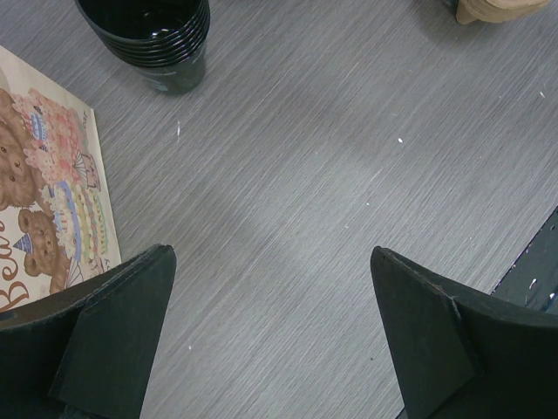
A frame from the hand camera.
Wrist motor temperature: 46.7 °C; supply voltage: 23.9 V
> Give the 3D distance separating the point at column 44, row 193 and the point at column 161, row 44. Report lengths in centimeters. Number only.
13.5
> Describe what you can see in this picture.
Two dark gripper fingers reach over a grey wood-grain surface, with black ribbed cupware at the top left, a flat item printed with cartoon bears at the left, and a partly visible tan object at the top right.
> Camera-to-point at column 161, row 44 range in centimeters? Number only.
25.0
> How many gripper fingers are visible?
Two gripper fingers are visible.
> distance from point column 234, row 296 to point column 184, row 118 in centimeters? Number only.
19.2
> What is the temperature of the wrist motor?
The wrist motor temperature is 46.7 °C.
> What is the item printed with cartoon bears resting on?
It is resting on the grey wood-grain surface.
